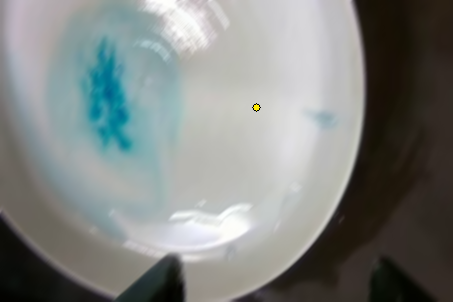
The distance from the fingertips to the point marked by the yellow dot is 8.0 cm.
